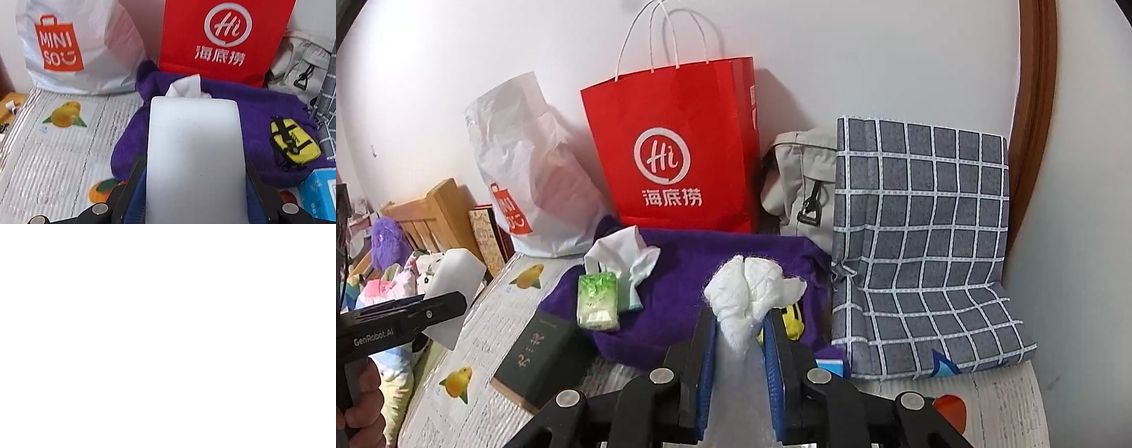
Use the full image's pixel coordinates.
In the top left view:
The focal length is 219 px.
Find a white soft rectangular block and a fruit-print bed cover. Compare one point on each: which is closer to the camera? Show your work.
White soft rectangular block: pixel (194, 142), depth ≈ 11.4 cm
Fruit-print bed cover: pixel (63, 149), depth ≈ 30.3 cm
Compare the depths: 11.4 < 30.3
Closer: white soft rectangular block
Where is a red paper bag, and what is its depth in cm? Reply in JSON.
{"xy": [226, 21], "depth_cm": 35.6}
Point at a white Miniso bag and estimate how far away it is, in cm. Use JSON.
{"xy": [73, 6], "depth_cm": 24.1}
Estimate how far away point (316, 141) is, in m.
0.375
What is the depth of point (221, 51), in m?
0.401
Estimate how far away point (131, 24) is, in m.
0.350
